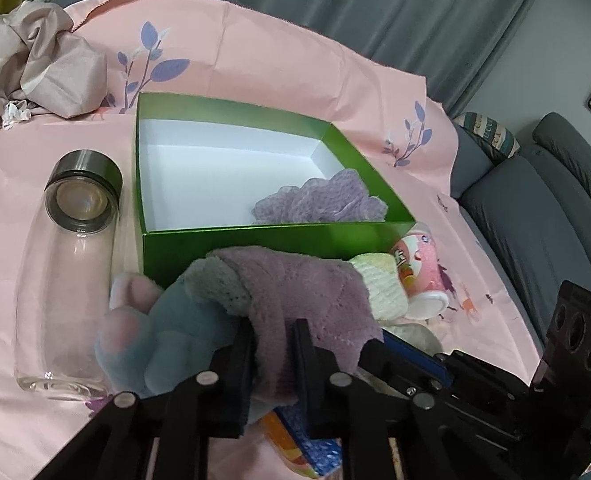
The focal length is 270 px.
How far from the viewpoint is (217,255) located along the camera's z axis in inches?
5.06

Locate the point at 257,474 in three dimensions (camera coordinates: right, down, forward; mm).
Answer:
(-21, 146, 122)

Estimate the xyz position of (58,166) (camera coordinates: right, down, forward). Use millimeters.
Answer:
(-170, -58, 137)

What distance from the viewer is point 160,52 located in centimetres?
30.7

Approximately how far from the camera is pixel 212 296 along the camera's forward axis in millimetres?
117

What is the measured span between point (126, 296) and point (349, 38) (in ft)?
3.522

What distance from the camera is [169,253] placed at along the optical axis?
0.143 meters

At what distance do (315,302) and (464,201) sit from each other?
0.962m

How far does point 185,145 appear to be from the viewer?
0.300 metres

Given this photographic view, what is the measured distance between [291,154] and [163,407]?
377mm

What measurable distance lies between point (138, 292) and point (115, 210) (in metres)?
0.086

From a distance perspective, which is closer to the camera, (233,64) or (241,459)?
(241,459)

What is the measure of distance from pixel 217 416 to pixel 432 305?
0.261m

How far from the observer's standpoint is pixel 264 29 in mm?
370

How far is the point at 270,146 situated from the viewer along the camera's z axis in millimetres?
364

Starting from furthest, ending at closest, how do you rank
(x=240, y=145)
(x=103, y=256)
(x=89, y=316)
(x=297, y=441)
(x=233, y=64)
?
(x=233, y=64), (x=240, y=145), (x=103, y=256), (x=89, y=316), (x=297, y=441)

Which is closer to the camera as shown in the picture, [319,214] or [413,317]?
[319,214]

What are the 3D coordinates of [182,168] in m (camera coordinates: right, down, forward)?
(-0.123, -0.081, 0.276)

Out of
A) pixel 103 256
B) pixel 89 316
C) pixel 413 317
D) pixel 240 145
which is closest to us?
pixel 89 316

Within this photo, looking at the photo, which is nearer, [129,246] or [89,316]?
[89,316]

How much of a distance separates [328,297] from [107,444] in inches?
5.07

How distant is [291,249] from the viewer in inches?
7.98

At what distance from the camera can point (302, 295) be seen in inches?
5.54
